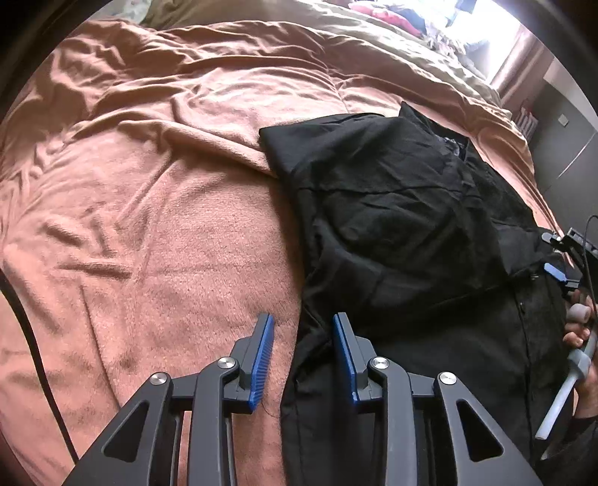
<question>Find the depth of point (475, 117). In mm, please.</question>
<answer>Around 405 mm.</answer>
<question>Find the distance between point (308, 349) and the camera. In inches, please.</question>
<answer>Around 4.2 in.</answer>
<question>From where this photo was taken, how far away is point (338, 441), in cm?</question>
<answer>Around 8.6 cm.</answer>
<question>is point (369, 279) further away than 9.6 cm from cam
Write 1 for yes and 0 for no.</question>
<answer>1</answer>
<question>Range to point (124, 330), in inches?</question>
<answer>Around 3.7 in.</answer>
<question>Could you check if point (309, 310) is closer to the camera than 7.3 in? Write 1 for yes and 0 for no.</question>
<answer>1</answer>
